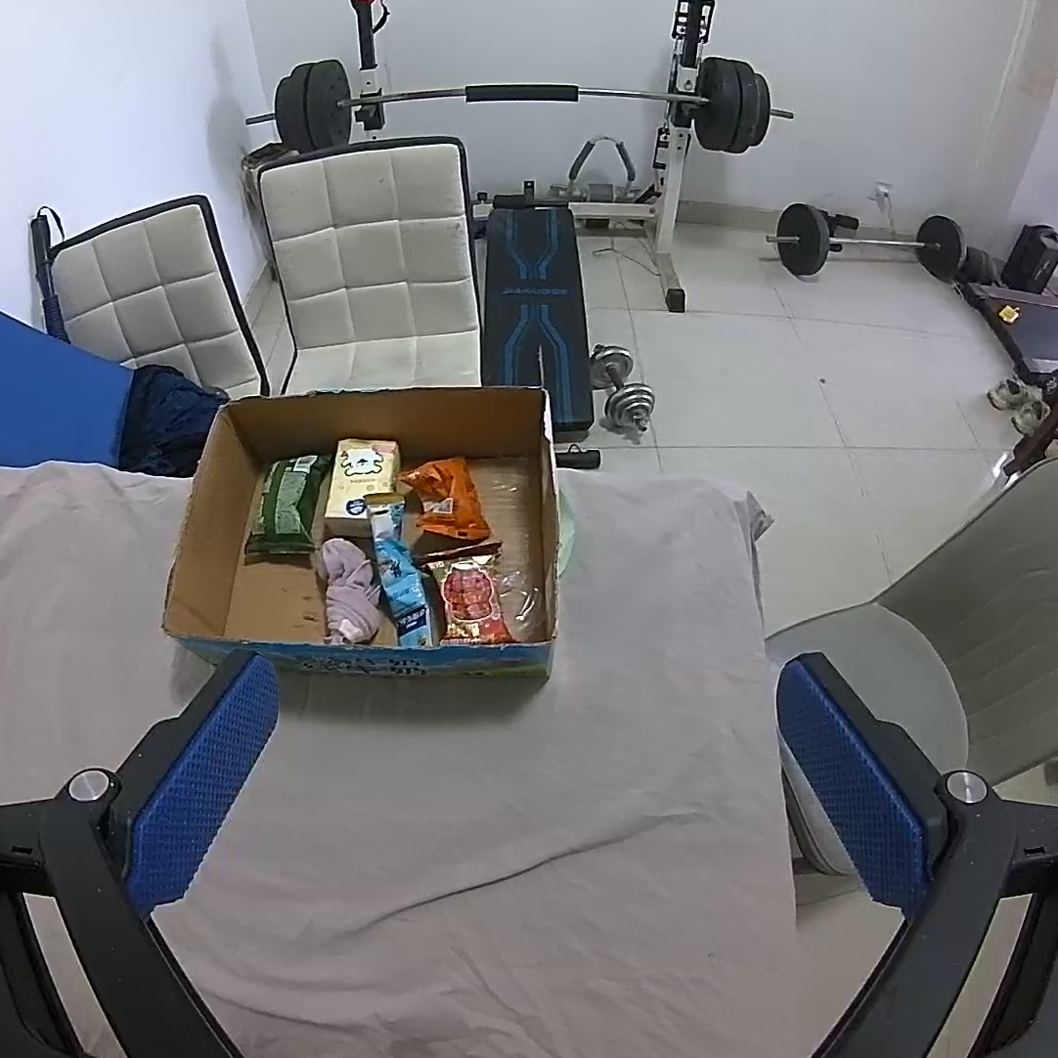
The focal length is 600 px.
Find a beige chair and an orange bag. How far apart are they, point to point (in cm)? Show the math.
Beige chair: pixel (1030, 602), depth ≈ 63.0 cm
Orange bag: pixel (448, 497), depth ≈ 58.9 cm
Gap across the image ≈ 81.9 cm
Depth gap = 63.0 - 58.9 = 4.1 cm
Total distance = √(gap across the image² + depth gap²) = √(81.9² + 4.1²) = 82.0 cm
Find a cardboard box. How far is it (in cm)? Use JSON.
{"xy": [203, 505], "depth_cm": 52.9}
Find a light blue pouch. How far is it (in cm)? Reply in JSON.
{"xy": [401, 578], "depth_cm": 54.9}
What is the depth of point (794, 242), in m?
2.056
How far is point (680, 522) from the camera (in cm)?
62.3
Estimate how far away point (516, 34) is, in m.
1.640
